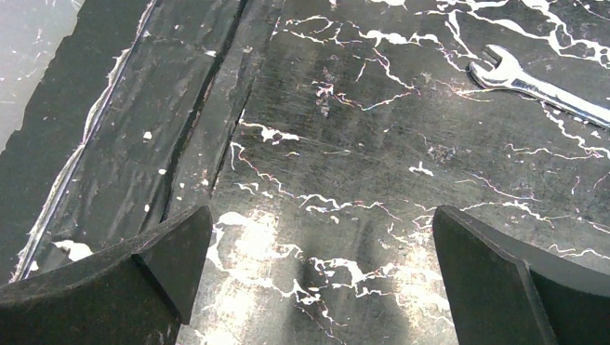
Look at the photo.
> Estimate how far from the lens the point at (x=237, y=274) is. Measure in cm. Digits only.
26.4
> Estimate how far from the lens the point at (x=211, y=293) is. Measure in cm. Digits only.
26.3
> Estimate how far from the lens the point at (x=350, y=151) is. Measure in cm. Digits only.
27.7
> Estimate how far from the lens the point at (x=395, y=132) is. Measure in cm. Digits only.
27.7
